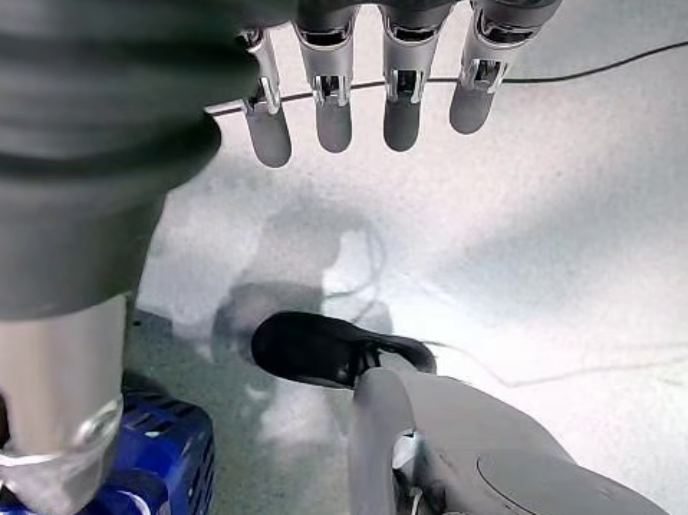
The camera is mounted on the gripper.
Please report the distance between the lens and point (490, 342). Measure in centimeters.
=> Depth: 50.2 centimeters.
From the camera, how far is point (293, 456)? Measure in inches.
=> Its depth is about 19.1 inches.
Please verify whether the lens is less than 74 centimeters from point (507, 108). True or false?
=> True.
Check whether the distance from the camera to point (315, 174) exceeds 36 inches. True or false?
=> False.
